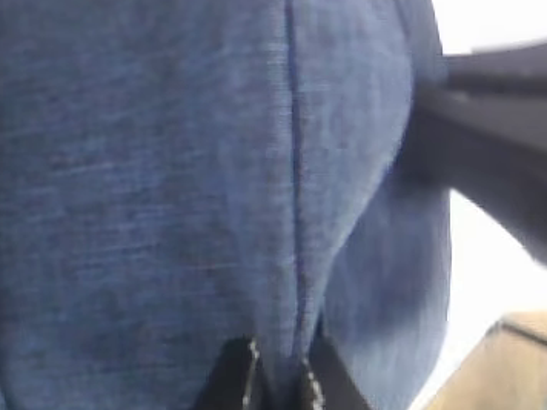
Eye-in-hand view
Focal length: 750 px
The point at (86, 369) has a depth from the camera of 5.0 in.
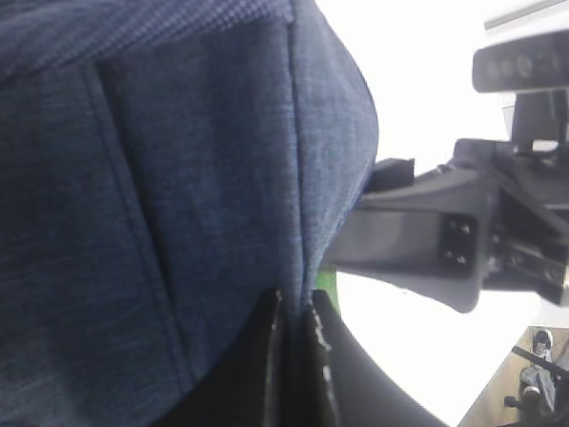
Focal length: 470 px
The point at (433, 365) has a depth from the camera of 20.4 in.
